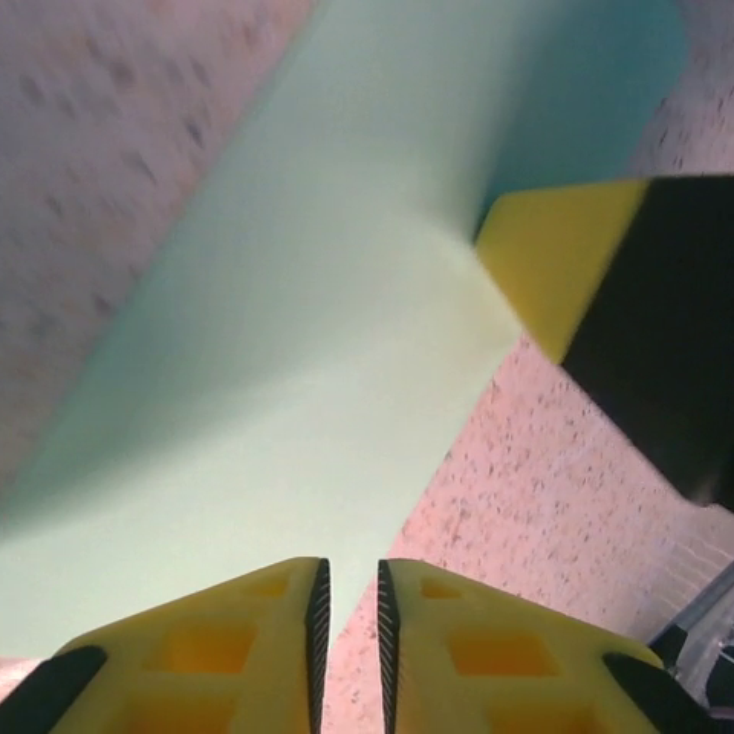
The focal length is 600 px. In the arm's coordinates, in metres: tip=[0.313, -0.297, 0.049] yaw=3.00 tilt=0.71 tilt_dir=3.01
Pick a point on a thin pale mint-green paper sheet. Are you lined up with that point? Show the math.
Thin pale mint-green paper sheet: at (269, 409)
Spot straight below the gripper: (233, 476)
Offset right in the image ≈ 0.009 m
Offset up in the image ≈ 0.011 m
Image right, in the arm's axes = (cos(yaw), sin(yaw)) = (cos(3.00), sin(3.00)) = (-0.990, 0.141)
Image up, in the arm's axes = (-sin(yaw), cos(yaw)) = (-0.141, -0.990)
Move = offset right × image right + offset up × image up = 0.009 × (-0.990, 0.141) + 0.011 × (-0.141, -0.990) = (-0.010, -0.010) m
Target = tip + move = (0.313, -0.297) + (-0.010, -0.010) = (0.303, -0.307) m
Length of the move = √((-0.010)² + (-0.010)²) = 0.014 m
Lined up (within 0.02 m)? 0.014 < 0.02, so yes
